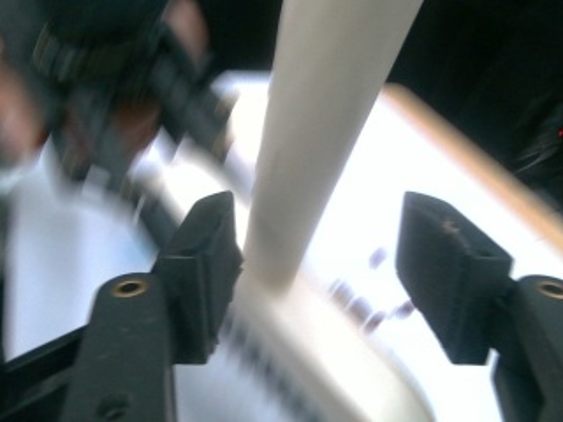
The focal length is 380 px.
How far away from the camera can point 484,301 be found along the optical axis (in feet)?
0.25

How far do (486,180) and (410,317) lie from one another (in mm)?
259

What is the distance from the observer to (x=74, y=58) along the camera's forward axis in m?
0.15

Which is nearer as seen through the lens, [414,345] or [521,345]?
[521,345]

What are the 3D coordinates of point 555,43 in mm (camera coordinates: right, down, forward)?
(957, -588, 1310)

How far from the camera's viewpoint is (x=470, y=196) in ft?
1.44

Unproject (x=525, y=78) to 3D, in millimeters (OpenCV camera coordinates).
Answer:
(919, -501, 1416)

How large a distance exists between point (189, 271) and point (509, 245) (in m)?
0.40

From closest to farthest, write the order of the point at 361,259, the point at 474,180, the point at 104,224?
1. the point at 104,224
2. the point at 361,259
3. the point at 474,180

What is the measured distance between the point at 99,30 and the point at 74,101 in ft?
0.10

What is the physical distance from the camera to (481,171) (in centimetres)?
48.2

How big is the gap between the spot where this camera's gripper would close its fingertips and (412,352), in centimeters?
20.8

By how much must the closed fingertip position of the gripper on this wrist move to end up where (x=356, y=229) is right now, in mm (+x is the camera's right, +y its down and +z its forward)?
(59, 11, 246)

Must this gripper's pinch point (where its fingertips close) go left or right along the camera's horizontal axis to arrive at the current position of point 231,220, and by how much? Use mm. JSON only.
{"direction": "left", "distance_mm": 23}

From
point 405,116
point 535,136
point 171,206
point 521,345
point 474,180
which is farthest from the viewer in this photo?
point 535,136

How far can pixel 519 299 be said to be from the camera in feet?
0.22

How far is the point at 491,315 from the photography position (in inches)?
2.97

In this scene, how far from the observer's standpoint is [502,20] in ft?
4.40

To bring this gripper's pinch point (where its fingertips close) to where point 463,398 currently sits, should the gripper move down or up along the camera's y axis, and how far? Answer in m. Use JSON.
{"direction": "down", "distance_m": 0.122}

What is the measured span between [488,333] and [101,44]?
0.17 metres

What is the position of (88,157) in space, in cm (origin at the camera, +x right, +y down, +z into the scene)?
(-7.6, -2.1, 15.1)

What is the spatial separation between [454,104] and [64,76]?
5.458ft

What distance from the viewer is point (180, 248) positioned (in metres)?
0.07

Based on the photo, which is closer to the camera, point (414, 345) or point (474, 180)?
point (414, 345)

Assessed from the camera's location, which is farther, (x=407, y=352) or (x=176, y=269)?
(x=407, y=352)

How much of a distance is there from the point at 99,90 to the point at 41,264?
166mm

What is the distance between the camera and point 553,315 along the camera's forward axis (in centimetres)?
6.1
